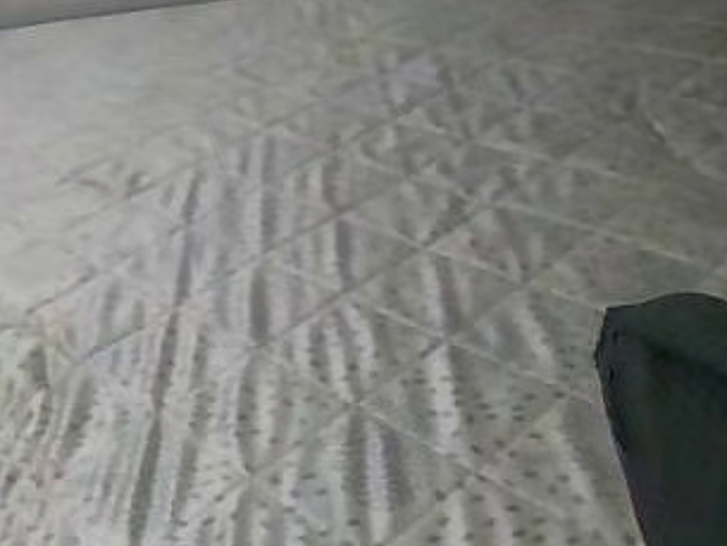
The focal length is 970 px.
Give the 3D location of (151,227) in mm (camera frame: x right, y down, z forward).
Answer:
(-201, -42, 901)

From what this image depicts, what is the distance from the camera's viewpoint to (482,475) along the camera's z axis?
62.2 cm

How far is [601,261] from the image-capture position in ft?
2.657

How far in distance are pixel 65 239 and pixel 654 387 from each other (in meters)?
0.859

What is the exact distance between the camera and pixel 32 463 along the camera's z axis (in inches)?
25.63

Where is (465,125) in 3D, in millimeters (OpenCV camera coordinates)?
(101, -151, 1029)

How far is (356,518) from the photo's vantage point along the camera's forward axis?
597 millimetres

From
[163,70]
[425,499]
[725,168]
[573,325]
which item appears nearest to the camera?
[425,499]

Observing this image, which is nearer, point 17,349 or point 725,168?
point 17,349

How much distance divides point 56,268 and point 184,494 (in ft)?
1.072

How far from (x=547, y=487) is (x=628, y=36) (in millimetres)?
714

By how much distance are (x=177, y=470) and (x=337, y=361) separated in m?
0.151

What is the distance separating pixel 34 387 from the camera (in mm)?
718

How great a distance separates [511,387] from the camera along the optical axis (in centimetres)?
69.0

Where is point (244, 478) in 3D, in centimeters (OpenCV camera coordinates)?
(-7.8, 13.4, 62.8)

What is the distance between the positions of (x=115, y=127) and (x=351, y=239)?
38.9 centimetres

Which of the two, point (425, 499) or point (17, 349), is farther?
point (17, 349)

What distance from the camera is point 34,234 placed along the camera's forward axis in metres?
0.911

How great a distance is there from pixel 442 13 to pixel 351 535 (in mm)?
875

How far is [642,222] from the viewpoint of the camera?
2.799 feet

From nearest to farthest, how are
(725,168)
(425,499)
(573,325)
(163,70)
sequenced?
(425,499), (573,325), (725,168), (163,70)

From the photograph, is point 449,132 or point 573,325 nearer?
point 573,325

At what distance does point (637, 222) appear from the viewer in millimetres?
853
